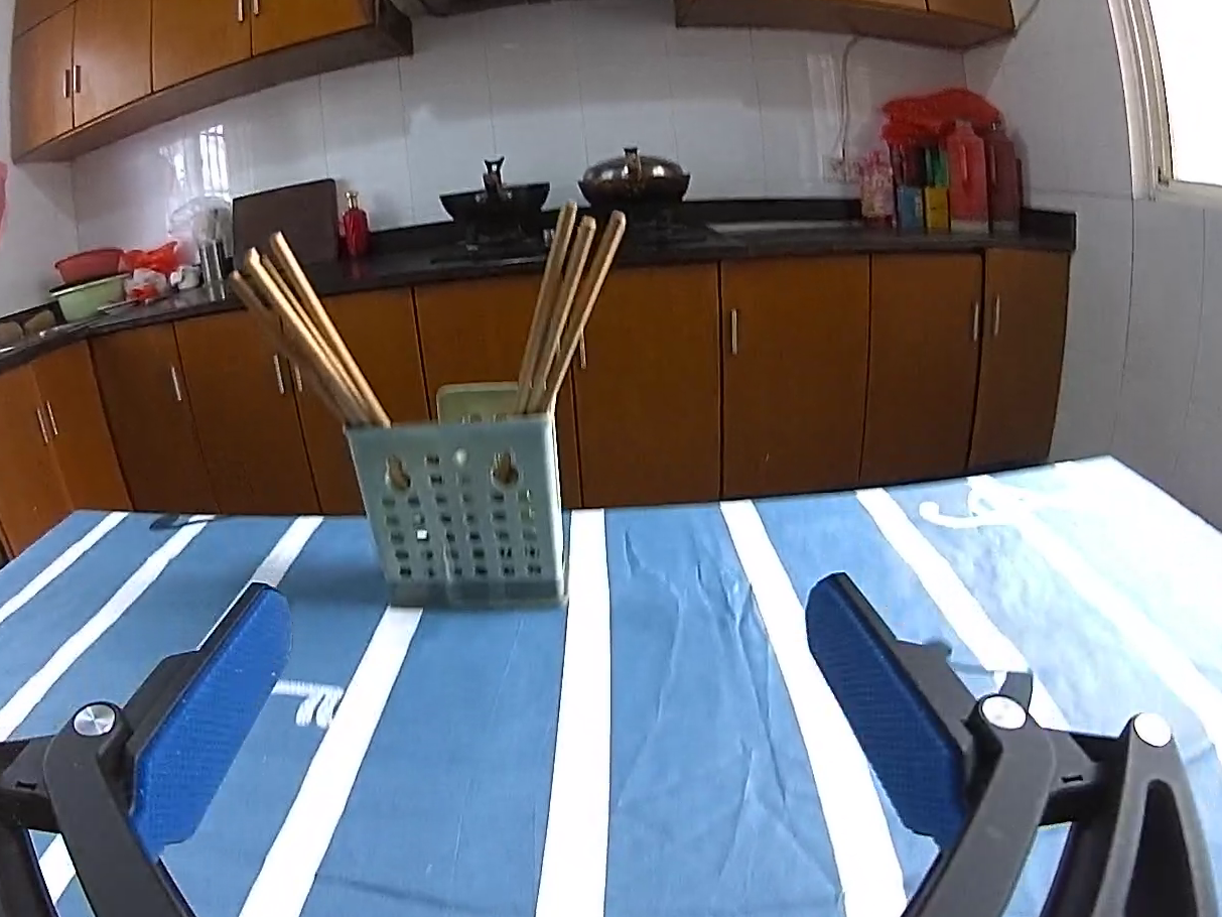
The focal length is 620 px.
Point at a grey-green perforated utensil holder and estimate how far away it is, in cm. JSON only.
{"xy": [463, 504], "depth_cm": 39.2}
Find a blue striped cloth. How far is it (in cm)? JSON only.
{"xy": [609, 826], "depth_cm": 23.9}
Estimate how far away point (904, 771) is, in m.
0.067
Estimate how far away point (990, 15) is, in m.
1.309
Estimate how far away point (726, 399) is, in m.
1.546
